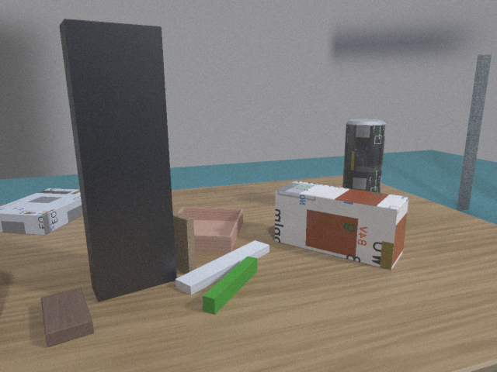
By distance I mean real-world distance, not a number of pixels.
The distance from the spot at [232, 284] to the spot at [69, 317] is 13 centimetres.
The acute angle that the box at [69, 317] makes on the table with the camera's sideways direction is 59 deg.
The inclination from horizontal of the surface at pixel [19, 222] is 90 deg.
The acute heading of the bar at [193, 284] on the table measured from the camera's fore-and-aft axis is 40 deg.
